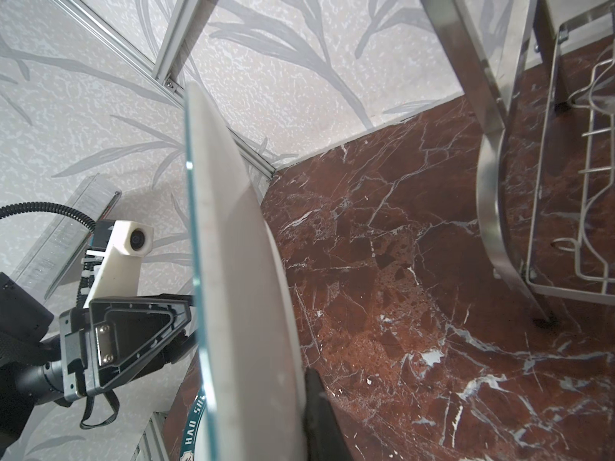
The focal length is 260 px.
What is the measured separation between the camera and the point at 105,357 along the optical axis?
0.184 m

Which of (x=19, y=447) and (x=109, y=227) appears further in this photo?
(x=19, y=447)

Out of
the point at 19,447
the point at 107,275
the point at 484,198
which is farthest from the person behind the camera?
the point at 19,447

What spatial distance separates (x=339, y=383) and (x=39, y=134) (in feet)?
2.462

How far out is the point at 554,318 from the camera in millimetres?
237

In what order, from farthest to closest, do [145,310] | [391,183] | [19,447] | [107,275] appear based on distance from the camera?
1. [19,447]
2. [391,183]
3. [107,275]
4. [145,310]

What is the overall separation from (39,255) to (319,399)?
65.7 cm

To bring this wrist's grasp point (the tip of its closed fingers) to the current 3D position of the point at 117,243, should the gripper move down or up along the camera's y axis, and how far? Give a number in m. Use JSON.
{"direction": "up", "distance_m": 0.039}

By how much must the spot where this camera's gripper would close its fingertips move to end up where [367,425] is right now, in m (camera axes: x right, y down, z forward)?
(0.073, 0.150, 0.198)

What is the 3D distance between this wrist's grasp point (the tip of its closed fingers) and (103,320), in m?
0.184

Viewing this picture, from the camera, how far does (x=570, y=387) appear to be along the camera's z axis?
21.3 centimetres

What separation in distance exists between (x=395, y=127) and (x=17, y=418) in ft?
2.029

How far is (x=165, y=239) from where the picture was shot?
67.3 centimetres

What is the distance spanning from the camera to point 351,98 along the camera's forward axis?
550 millimetres

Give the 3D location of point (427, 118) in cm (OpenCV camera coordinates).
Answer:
(20.0, -17.6, 45.7)

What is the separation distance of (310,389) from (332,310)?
1.082 ft

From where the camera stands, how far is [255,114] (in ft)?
2.241

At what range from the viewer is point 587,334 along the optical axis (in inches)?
8.70

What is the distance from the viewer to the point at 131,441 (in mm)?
608

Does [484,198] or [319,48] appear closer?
[484,198]

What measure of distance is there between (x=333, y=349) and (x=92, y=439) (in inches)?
25.29

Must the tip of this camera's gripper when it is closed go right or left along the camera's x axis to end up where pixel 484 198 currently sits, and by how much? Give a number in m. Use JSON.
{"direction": "right", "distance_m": 0.119}

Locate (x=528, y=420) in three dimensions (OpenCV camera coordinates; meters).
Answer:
(0.173, 0.139, 0.218)

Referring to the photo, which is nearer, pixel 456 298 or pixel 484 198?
pixel 484 198

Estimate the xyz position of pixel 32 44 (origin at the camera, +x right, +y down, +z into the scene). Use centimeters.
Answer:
(-59.3, -37.4, 51.0)

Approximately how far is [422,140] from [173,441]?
0.726 metres

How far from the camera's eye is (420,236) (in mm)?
361
